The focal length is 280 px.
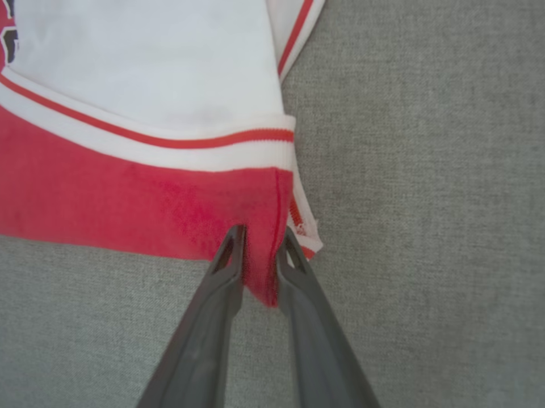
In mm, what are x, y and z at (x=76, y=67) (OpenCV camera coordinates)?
(-94, -66, 130)

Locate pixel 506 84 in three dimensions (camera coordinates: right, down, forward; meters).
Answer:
(0.086, -0.044, 0.101)

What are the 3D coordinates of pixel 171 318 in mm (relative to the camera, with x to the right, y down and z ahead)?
(-44, 51, 122)

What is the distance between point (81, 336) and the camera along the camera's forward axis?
132 millimetres

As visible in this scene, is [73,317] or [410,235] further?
[73,317]

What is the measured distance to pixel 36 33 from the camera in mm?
134

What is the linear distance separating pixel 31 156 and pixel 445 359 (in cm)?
20.0

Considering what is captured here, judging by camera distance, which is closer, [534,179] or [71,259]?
[534,179]

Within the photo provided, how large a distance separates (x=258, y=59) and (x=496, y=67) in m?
0.09

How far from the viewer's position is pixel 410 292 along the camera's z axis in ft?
0.34

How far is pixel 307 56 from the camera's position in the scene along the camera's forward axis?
0.12m

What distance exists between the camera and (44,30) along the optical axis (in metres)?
0.13

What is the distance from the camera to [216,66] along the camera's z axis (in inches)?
4.58

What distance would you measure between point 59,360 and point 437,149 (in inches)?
7.85

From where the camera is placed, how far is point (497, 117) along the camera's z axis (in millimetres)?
101

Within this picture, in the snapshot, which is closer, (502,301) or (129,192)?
(502,301)

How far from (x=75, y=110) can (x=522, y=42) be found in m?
0.19

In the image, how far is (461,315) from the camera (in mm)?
100

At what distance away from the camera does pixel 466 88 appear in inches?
4.07

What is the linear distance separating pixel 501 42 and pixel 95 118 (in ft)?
0.56

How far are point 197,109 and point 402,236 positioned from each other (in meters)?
0.10
